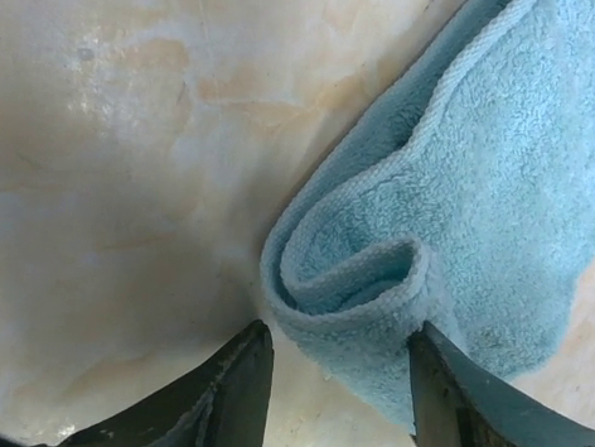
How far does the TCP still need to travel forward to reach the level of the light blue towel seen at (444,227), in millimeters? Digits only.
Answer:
35
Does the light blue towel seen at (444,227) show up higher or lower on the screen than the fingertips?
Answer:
higher
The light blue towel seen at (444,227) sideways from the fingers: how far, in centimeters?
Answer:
3.3 right
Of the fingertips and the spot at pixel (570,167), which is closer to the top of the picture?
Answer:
the spot at pixel (570,167)
